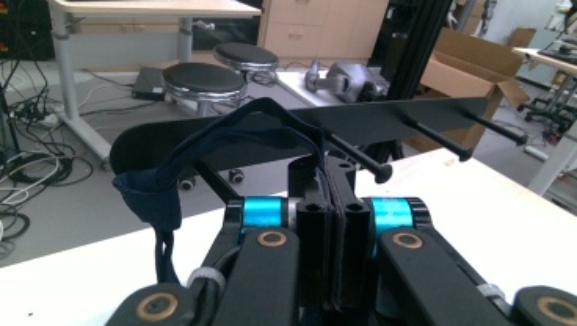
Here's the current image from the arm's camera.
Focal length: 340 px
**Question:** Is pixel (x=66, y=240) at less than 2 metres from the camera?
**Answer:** Yes

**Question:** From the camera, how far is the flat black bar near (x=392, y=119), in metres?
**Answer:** 0.19 metres

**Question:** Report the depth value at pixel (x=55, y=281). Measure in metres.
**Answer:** 0.27 metres

